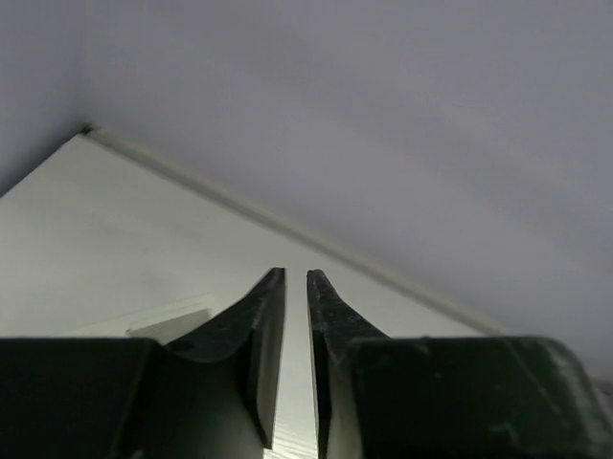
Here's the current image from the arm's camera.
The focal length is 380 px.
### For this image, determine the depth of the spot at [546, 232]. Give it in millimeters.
Roughly 577 millimeters.

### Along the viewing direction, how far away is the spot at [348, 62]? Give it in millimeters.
Roughly 464 millimeters.

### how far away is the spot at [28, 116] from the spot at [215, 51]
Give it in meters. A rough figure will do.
Roughly 0.25 meters.

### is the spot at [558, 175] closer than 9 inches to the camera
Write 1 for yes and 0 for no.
0

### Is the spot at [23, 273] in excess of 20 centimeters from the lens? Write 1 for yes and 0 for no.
1

